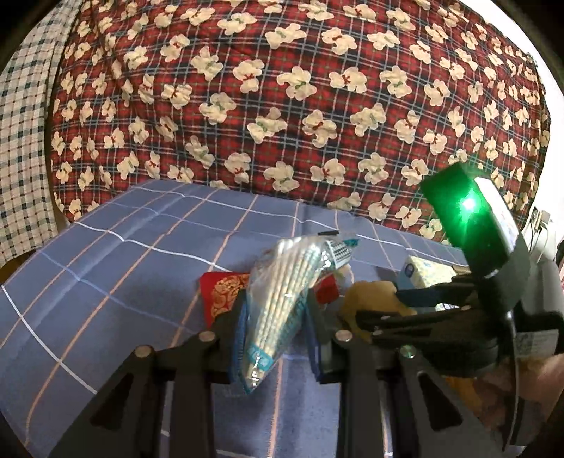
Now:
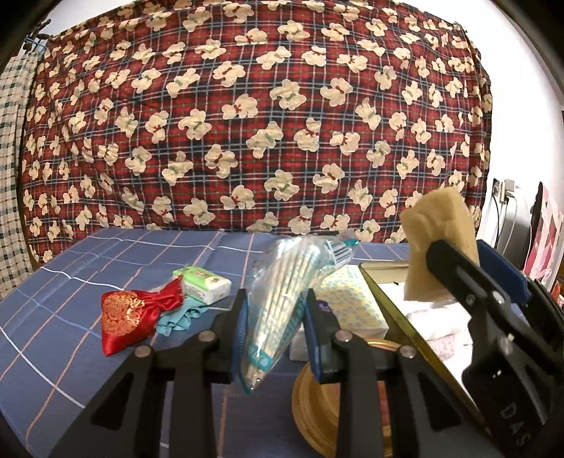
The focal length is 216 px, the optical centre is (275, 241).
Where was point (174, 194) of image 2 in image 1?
[257, 153]
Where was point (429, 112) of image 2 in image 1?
[500, 133]
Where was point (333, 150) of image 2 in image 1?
[424, 147]
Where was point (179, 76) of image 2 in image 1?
[281, 28]
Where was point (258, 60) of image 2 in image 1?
[369, 37]
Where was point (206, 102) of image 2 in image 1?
[312, 63]
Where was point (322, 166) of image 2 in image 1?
[412, 159]
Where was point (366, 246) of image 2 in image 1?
[429, 243]
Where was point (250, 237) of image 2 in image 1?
[333, 214]
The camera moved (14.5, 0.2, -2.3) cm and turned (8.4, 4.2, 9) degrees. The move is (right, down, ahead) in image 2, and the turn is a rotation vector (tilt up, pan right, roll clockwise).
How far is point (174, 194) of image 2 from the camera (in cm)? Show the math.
Match in image 1: (257, 153)
Lens distortion: too large to triangulate
Estimated depth ≈ 45.7 cm
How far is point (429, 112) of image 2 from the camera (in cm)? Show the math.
Match in image 1: (500, 133)
Lens distortion: too large to triangulate
Estimated depth ≈ 41.2 cm
